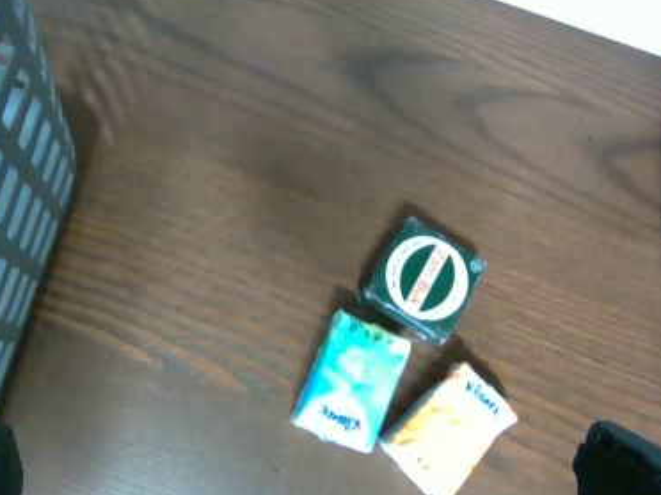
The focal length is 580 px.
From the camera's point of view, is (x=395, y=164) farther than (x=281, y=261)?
Yes

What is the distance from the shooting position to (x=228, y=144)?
41.0cm

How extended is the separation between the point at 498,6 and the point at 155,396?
39.8 centimetres

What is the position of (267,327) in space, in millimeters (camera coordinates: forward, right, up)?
(384, -43, -53)

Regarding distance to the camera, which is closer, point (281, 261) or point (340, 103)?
point (281, 261)

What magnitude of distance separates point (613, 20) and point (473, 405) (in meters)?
0.33

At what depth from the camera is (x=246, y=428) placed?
0.37 metres

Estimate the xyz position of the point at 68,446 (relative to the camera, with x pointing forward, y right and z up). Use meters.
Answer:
(0.345, -0.163, -0.123)

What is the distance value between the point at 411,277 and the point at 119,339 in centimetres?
19.3

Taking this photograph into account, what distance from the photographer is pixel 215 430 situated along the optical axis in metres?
0.36

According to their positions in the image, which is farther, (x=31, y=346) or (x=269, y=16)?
(x=269, y=16)

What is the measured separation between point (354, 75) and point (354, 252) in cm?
13.8

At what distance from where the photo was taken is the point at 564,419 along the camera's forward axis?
0.40 metres

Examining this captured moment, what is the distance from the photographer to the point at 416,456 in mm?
354

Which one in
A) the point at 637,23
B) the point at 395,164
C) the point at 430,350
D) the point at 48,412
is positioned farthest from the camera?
the point at 637,23

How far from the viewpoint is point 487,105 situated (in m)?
0.45

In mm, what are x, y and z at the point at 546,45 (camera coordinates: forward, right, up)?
(474, 172, 163)

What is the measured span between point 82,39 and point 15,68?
20.8cm

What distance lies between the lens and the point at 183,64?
419mm

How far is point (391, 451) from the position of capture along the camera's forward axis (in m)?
0.35

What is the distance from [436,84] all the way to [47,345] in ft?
1.10

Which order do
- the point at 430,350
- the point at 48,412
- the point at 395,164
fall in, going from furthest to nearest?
the point at 395,164 → the point at 430,350 → the point at 48,412

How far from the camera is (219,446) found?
1.183 feet
